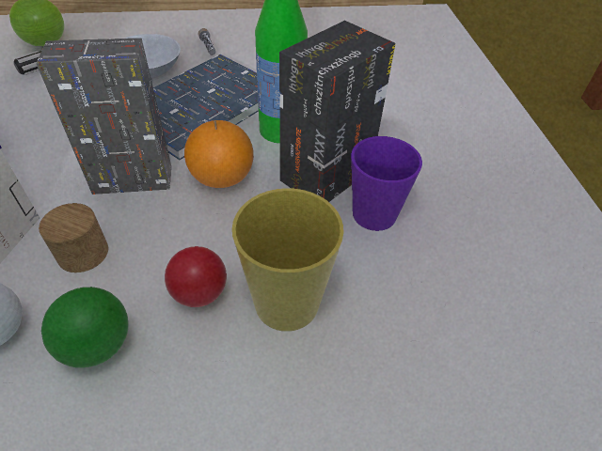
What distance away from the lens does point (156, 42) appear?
2.427 feet

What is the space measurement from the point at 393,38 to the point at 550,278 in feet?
1.690

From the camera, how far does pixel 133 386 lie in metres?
0.398

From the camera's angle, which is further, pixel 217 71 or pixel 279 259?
pixel 217 71

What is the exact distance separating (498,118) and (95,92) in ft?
1.726

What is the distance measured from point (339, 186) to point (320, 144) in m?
0.082

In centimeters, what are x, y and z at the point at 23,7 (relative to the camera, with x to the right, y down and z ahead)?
(-41.8, -33.0, 70.9)

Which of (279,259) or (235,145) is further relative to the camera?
(235,145)

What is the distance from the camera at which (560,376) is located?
0.415 meters

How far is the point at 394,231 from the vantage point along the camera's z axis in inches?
20.54

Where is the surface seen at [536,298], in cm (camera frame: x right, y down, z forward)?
(23.5, 7.3, 46.9)

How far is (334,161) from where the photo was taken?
1.646 ft

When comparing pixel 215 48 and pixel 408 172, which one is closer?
pixel 408 172

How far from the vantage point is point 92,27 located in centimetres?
80.9

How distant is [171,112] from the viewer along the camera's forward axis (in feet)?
2.068

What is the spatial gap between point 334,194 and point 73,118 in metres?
0.286

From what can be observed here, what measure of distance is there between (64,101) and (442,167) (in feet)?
1.424

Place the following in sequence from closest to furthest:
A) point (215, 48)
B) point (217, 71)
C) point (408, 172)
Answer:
1. point (408, 172)
2. point (217, 71)
3. point (215, 48)

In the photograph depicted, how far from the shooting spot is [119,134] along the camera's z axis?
48.8 cm

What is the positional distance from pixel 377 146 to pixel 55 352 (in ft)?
1.175

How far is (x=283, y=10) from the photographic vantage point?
1.634 feet

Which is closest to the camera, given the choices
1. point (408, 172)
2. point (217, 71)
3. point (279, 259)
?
point (279, 259)

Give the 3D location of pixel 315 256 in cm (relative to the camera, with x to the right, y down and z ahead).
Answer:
(1.4, 2.8, 43.5)
